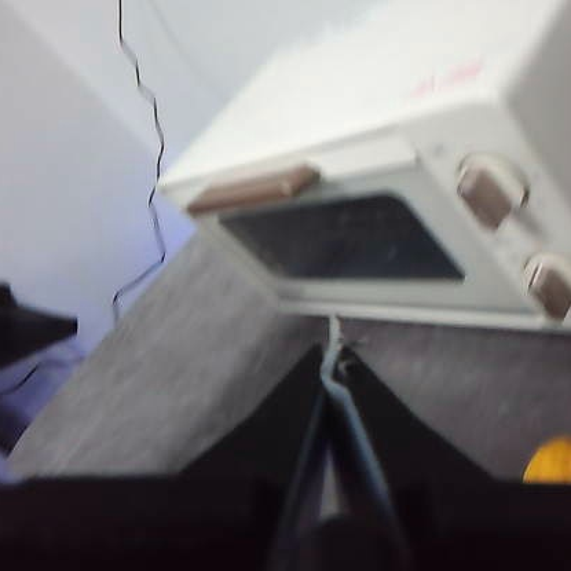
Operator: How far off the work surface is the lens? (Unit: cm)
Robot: 31.7
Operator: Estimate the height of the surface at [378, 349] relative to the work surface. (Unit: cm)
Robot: 0.0
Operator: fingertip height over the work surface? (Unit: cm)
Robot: 24.0
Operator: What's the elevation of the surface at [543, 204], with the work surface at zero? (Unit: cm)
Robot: 13.4
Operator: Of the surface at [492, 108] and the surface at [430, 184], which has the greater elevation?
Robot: surface at [492, 108]
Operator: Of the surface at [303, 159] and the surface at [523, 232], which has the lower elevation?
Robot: surface at [523, 232]
